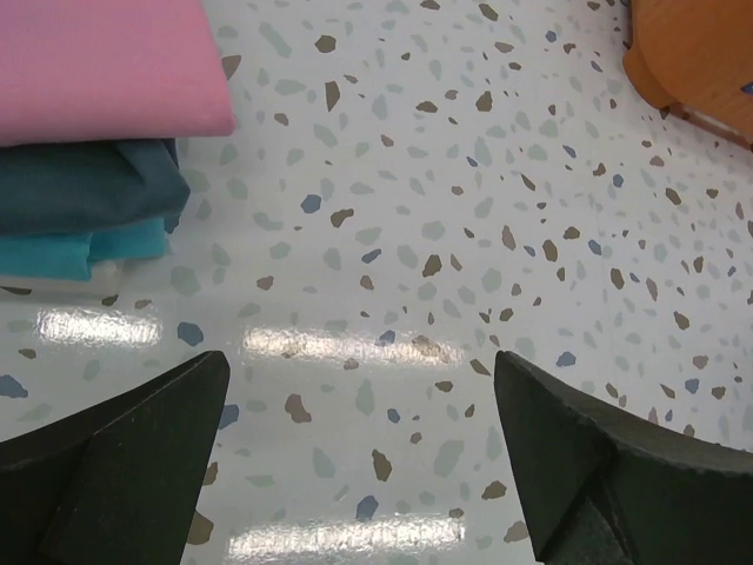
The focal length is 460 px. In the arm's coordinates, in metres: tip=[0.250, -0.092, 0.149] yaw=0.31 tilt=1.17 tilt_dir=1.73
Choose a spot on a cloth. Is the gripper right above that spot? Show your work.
Cloth: at (113, 70)
Where the gripper would land: (290, 392)
Gap right in the picture ≈ -0.094 m
Gap up in the picture ≈ 0.114 m
Picture right, in the arm's axes = (cos(yaw), sin(yaw)) = (cos(0.31), sin(0.31)) = (0.952, 0.305)
Picture up, in the arm's axes = (-sin(yaw), cos(yaw)) = (-0.305, 0.952)
Move = gap right * picture right + gap up * picture up = -0.094 * (0.952, 0.305) + 0.114 * (-0.305, 0.952) = (-0.124, 0.080) m
Target = tip + move = (0.250, -0.092) + (-0.124, 0.080) = (0.126, -0.012) m
Distance to move = sqrt((-0.124)^2 + 0.080^2) = 0.148 m
Lined up (within 0.02 m)? 0.148 >= 0.02, so no
